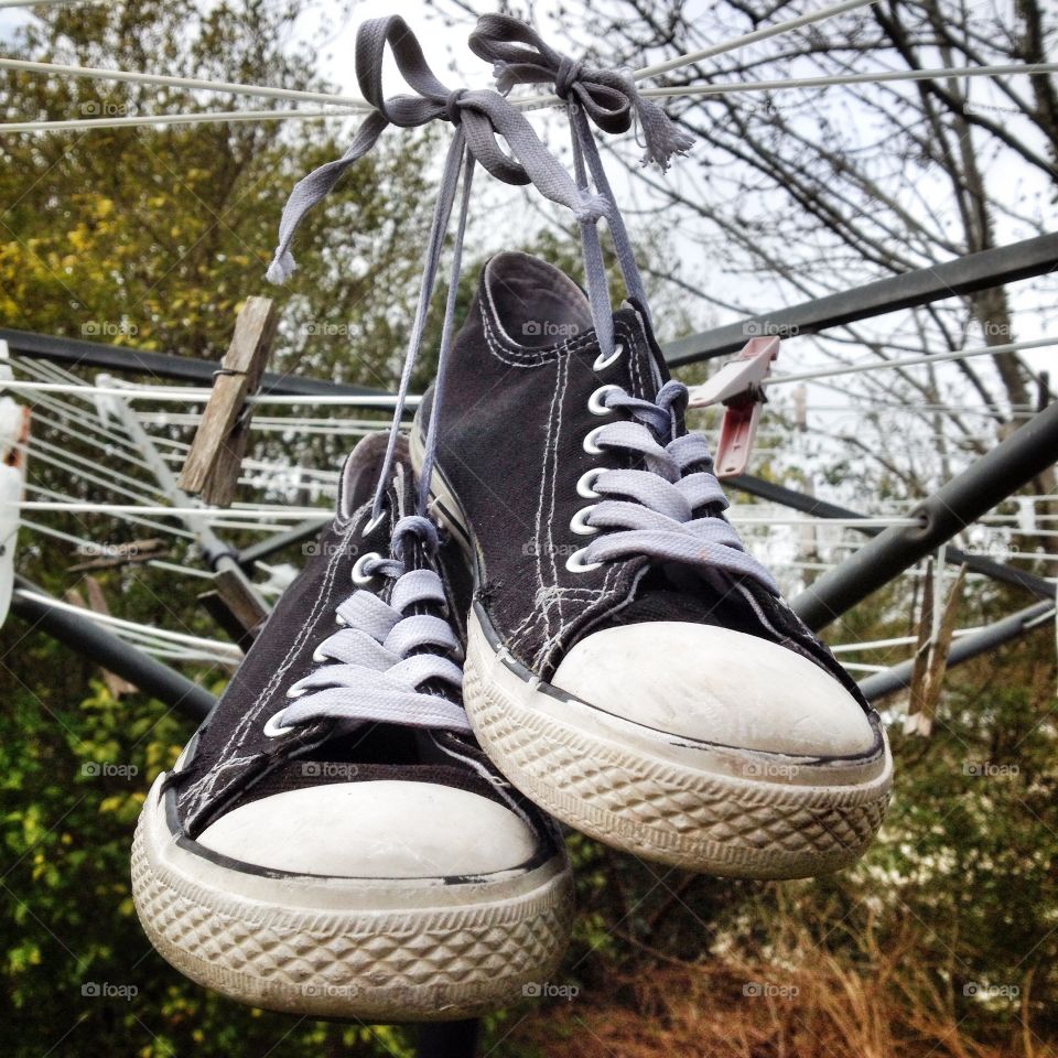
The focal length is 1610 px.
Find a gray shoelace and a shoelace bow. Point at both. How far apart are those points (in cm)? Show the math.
Gray shoelace: at (378, 628), depth ≈ 41.8 cm
Shoelace bow: at (608, 117), depth ≈ 41.2 cm
Gap across the image ≈ 14.4 cm
Depth gap = 41.8 - 41.2 = 0.6 cm
Total distance = √(gap across the image² + depth gap²) = √(14.4² + 0.6²) = 14.4 cm
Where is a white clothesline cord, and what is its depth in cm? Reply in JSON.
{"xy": [525, 105], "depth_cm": 49.8}
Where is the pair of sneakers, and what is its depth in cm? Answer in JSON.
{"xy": [501, 694], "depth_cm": 37.6}
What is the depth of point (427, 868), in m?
0.35
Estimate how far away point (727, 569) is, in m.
0.38
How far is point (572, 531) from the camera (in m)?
0.41
